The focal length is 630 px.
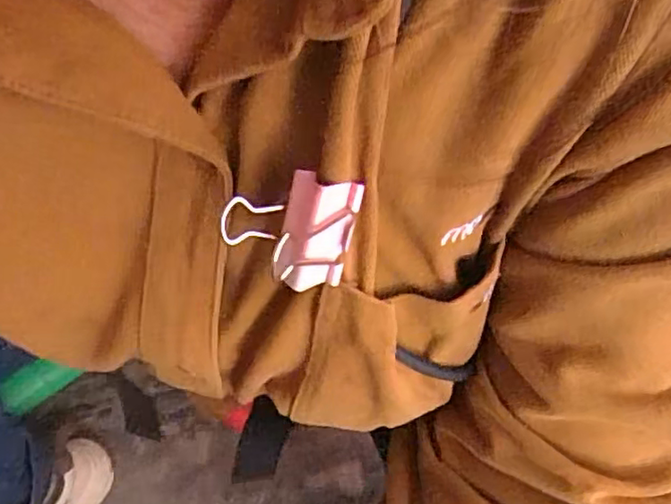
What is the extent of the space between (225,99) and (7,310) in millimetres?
130

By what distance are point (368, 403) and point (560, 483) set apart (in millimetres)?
74

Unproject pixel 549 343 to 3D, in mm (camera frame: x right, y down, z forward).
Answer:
(71, 30, 208)

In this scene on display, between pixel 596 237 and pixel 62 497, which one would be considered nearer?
pixel 596 237

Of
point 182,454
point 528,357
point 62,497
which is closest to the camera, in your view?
point 528,357

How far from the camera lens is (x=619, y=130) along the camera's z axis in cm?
15.9

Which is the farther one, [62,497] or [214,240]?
[62,497]

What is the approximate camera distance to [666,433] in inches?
8.23

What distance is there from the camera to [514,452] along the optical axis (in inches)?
9.20

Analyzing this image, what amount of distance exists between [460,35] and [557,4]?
0.075 ft

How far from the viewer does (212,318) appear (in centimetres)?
22.5

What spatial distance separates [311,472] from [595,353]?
2.086 ft

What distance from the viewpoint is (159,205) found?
21.8 centimetres

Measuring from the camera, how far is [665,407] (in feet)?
0.673

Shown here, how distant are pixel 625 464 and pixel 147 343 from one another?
17.8 centimetres

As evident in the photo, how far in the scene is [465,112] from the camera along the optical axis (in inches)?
6.42

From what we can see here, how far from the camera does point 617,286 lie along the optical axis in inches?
7.24

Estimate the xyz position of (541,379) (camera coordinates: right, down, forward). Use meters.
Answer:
(0.071, 0.044, 0.215)

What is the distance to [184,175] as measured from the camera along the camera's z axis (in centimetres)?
20.9

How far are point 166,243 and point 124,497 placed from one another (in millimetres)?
625

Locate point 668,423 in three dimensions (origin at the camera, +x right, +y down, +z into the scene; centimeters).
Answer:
(11.0, 5.6, 20.7)

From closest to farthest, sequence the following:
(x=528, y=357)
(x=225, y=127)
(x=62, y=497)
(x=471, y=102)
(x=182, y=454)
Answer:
(x=471, y=102)
(x=225, y=127)
(x=528, y=357)
(x=62, y=497)
(x=182, y=454)

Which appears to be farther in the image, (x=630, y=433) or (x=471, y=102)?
(x=630, y=433)
